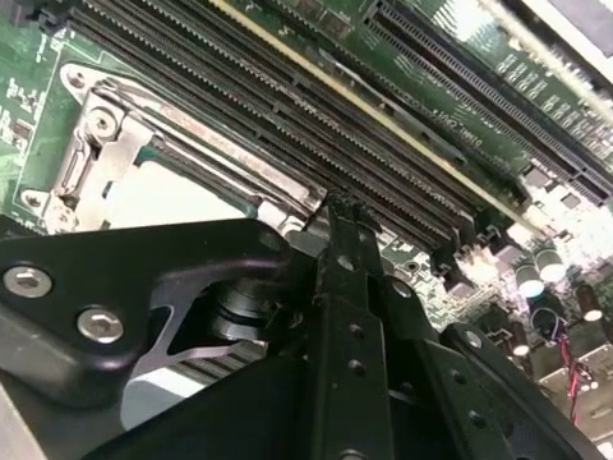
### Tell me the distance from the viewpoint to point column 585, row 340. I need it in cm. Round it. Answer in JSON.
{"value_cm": 18}

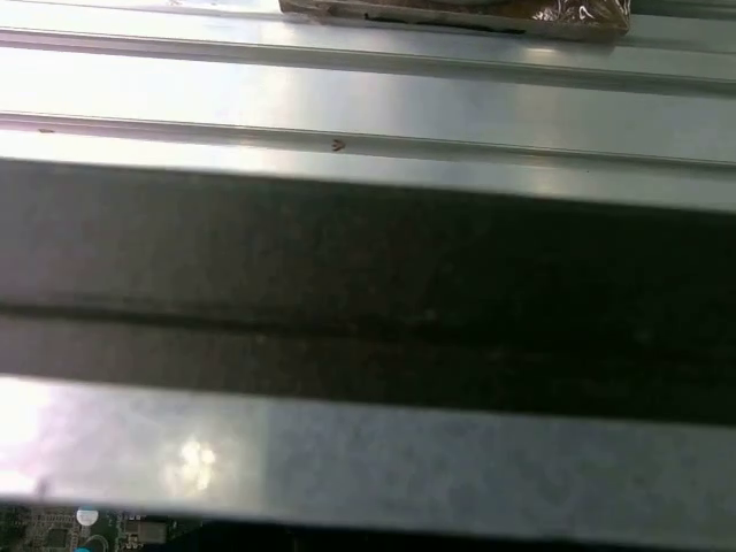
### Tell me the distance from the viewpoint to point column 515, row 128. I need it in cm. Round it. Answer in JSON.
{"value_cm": 21}

